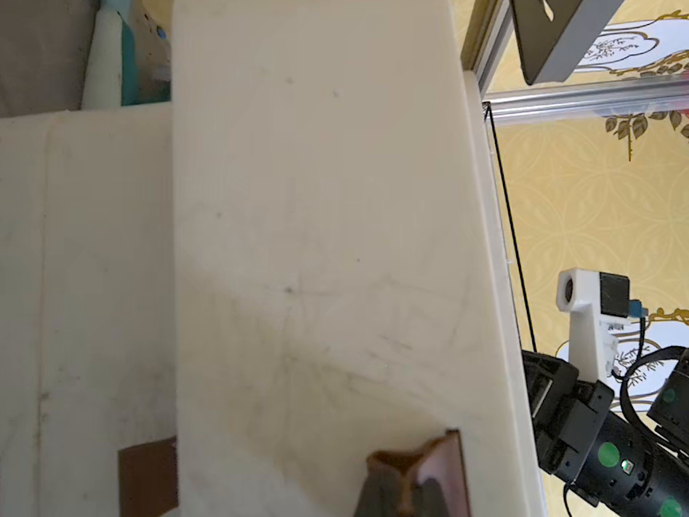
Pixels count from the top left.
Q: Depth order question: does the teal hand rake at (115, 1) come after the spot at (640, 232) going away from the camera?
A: no
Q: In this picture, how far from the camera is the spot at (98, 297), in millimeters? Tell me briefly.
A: The spot at (98, 297) sits 189 mm from the camera.
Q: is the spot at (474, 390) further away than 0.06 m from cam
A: yes
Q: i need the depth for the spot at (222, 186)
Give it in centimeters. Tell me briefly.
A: The spot at (222, 186) is at a depth of 13.1 cm.
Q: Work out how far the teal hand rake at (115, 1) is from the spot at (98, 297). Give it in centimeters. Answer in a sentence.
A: Measured point to point, the teal hand rake at (115, 1) and the spot at (98, 297) are 32.3 cm apart.
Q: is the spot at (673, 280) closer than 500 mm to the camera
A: no
